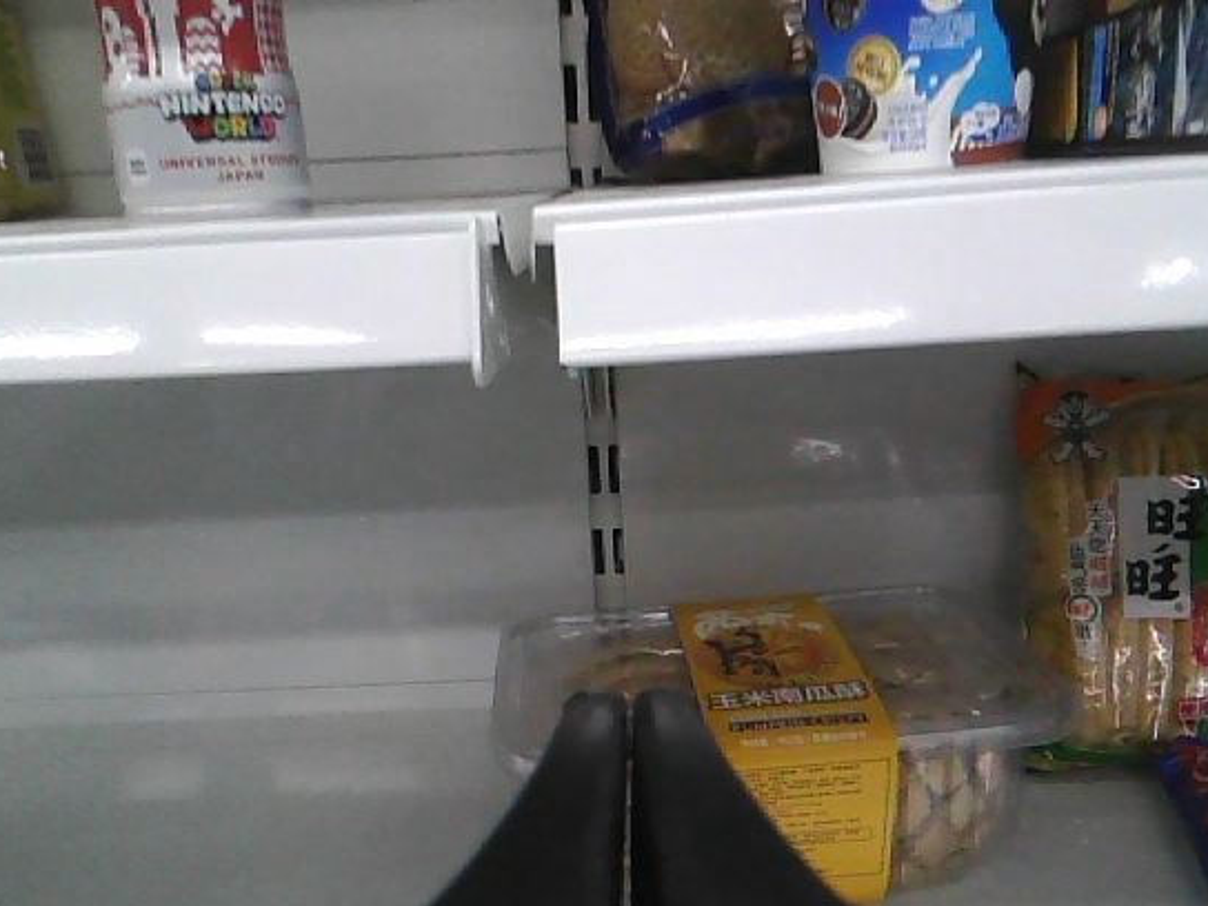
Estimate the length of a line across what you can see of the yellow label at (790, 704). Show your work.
Physical size ~ 15.0 cm
Endpoints: (739, 602), (885, 894)
Size in the image = sqrt((885 - 739)**2 + (894 - 602)**2) = 326 px
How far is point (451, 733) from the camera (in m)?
0.64
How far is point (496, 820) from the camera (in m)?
0.55
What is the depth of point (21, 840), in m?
0.57
